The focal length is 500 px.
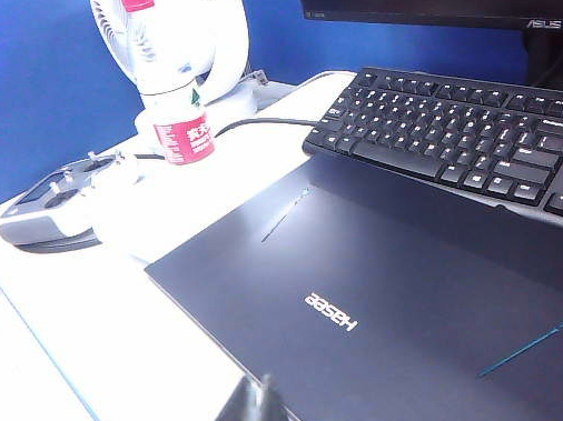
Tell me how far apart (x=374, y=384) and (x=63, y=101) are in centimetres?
72.4

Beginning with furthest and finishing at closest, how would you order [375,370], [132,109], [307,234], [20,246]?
1. [132,109]
2. [20,246]
3. [307,234]
4. [375,370]

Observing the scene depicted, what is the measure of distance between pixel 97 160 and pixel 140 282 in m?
0.318

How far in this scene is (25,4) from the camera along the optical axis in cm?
75.1

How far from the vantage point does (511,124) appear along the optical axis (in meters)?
0.484

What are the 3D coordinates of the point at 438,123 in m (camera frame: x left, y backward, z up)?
(-0.167, -0.528, 0.092)

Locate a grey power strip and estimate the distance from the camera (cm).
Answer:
[65,204], 65.0 cm

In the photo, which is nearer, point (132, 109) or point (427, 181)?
point (427, 181)

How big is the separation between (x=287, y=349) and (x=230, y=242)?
0.142 m

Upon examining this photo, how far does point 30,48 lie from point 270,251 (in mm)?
571

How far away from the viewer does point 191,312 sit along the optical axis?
16.18 inches

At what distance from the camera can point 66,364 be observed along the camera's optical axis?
17.79 inches

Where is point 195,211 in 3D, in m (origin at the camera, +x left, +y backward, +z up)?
(0.097, -0.575, -0.001)

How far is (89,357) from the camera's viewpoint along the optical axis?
0.449 meters

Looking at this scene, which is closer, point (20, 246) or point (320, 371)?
point (320, 371)

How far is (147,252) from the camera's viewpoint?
535 mm

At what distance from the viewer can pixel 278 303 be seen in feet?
1.293

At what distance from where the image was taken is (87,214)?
0.652 m
